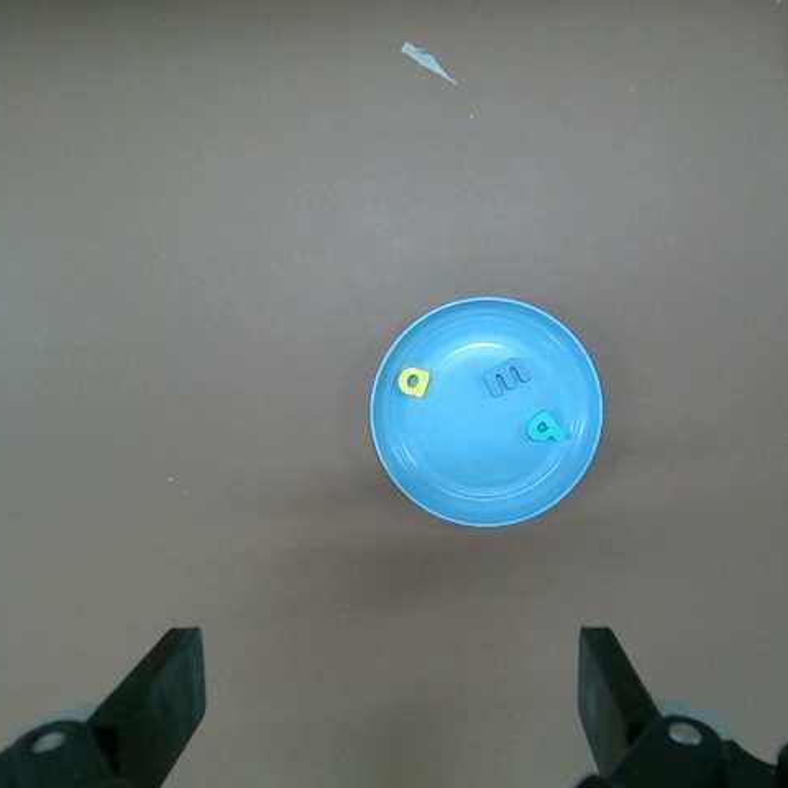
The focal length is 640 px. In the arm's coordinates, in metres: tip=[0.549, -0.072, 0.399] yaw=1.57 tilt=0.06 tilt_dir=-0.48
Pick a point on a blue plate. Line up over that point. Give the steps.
Blue plate: at (485, 398)
Where the gripper would land: (434, 407)
Offset right in the image ≈ 0.044 m
Offset up in the image ≈ 0.007 m
Image right, in the arm's axes = (cos(yaw), sin(yaw)) = (cos(1.57), sin(1.57)) = (0.001, 1.000)
Image up, in the arm's axes = (-sin(yaw), cos(yaw)) = (-1.000, 0.001)
Move = offset right × image right + offset up × image up = 0.044 × (0.001, 1.000) + 0.007 × (-1.000, 0.001) = (-0.007, 0.044) m
Target = tip + move = (0.549, -0.072) + (-0.007, 0.044) = (0.542, -0.028) m
Distance to move = √((-0.007)² + 0.044²) = 0.045 m
Already lined up (within 0.02 m)? 0.045 ≥ 0.02, so no
